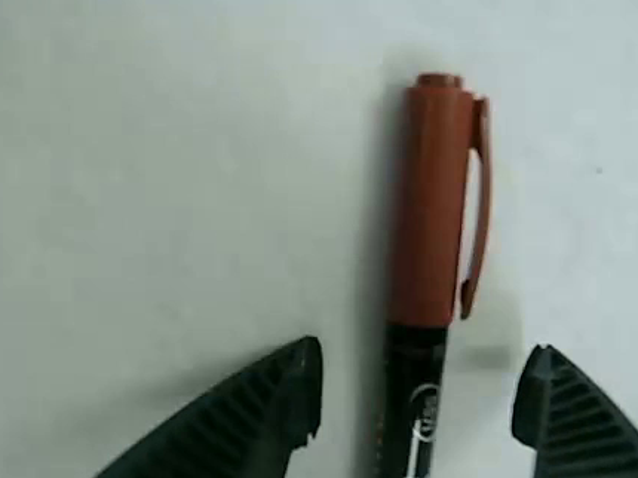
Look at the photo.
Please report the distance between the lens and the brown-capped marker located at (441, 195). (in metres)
Roughly 0.141 metres.
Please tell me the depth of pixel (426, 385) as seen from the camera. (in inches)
Roughly 5.8 inches.
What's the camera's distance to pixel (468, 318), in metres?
Roughly 0.155 metres.
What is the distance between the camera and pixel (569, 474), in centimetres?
Roughly 9.2 centimetres.
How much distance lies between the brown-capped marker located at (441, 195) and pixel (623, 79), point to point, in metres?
Roughly 0.052 metres.
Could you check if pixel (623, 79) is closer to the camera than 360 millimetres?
Yes.
